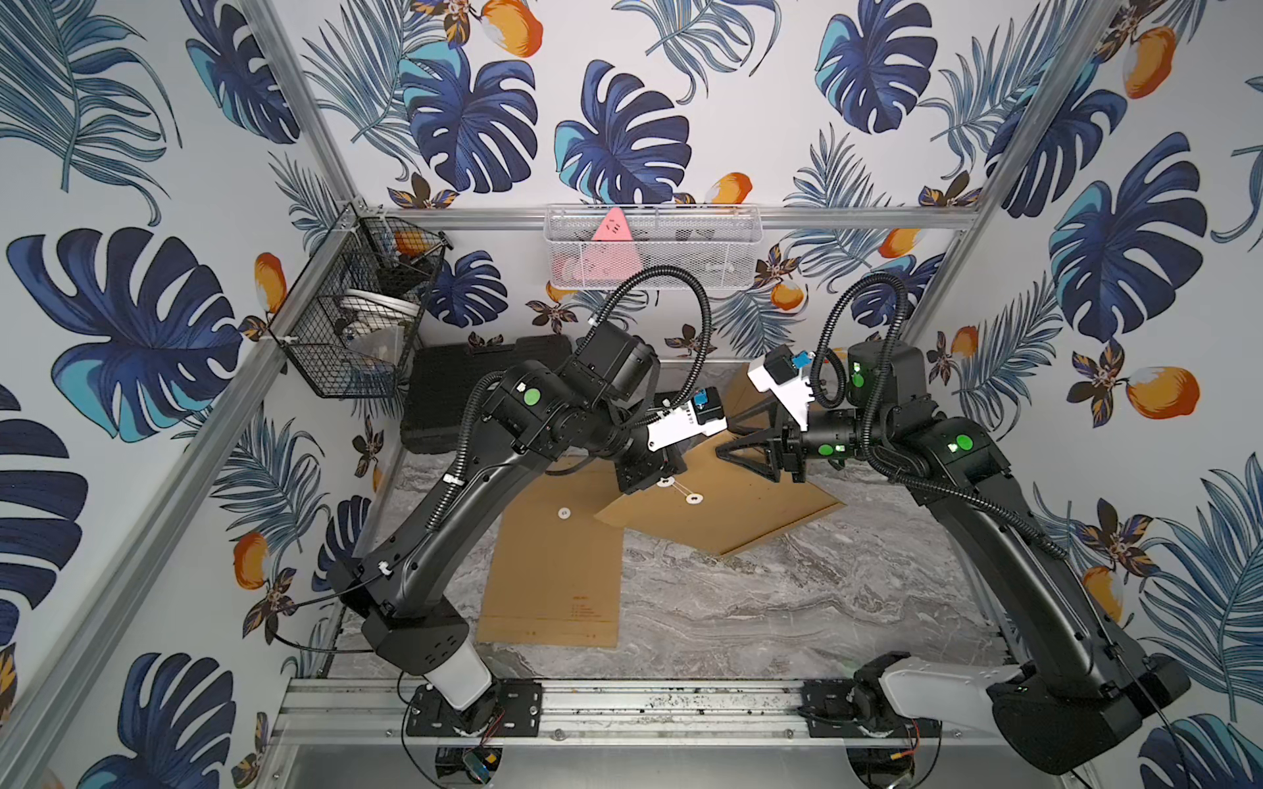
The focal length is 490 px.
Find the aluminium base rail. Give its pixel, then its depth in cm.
(612, 711), 77.3 cm
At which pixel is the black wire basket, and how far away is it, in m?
(341, 333), 0.858 m
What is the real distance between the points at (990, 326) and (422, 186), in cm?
110.6
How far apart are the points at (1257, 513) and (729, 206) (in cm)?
81.8
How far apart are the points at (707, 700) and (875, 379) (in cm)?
57.2
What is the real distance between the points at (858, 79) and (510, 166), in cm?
59.8
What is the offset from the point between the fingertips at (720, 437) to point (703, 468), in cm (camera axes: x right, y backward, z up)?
-2.0, -1.5, -4.1
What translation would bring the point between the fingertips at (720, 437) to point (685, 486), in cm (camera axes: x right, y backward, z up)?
-4.0, -4.4, -6.8
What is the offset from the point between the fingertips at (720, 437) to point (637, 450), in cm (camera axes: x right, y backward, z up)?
-10.5, 8.0, -1.1
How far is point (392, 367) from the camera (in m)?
0.753
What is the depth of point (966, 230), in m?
0.963
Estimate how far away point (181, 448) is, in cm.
59.4
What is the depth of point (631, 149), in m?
0.869
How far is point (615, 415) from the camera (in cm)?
51.5
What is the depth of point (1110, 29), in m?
0.708
